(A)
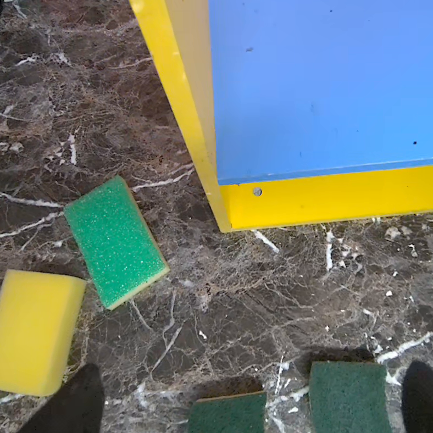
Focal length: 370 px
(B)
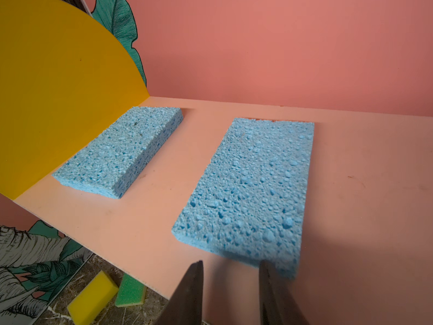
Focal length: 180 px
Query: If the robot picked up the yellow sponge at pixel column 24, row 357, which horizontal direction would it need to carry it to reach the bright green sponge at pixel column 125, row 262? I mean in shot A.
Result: right
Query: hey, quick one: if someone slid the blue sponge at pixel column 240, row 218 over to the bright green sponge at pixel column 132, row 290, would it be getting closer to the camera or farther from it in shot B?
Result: farther
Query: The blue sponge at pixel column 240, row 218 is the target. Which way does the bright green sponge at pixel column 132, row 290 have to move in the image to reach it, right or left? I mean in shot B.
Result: right
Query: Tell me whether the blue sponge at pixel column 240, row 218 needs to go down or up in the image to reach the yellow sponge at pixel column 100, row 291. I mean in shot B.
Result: down
